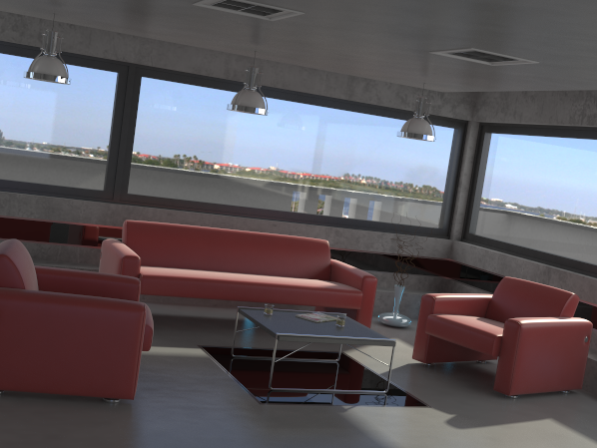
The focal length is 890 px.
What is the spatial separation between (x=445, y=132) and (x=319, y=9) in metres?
5.96

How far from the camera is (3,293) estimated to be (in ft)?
18.2

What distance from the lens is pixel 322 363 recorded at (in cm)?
769

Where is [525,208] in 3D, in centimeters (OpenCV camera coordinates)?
(259, -18, 1009)

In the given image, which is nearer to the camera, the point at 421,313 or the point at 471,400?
the point at 471,400

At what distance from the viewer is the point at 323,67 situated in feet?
28.6

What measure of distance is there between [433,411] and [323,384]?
90 centimetres

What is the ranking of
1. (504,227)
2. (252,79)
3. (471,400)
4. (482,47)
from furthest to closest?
1. (504,227)
2. (252,79)
3. (471,400)
4. (482,47)

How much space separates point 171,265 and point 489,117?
14.2 ft

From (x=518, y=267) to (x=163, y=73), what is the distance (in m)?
4.43

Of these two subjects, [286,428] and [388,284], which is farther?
[388,284]

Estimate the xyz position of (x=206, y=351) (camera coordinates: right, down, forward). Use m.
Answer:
(-0.79, 1.09, 7.52)

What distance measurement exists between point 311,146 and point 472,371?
3.45 metres

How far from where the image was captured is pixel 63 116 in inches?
364

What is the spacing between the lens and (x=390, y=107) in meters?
10.5

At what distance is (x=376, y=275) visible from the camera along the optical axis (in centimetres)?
1072

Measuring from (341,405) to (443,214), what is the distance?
5079mm

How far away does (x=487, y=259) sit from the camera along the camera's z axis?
1034 cm

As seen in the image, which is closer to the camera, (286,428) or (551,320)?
(286,428)

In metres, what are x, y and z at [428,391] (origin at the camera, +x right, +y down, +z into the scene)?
(1.07, 1.38, 7.23)

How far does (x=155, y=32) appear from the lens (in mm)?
7771

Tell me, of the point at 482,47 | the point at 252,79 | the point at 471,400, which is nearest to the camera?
the point at 482,47

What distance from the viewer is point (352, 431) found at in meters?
5.89
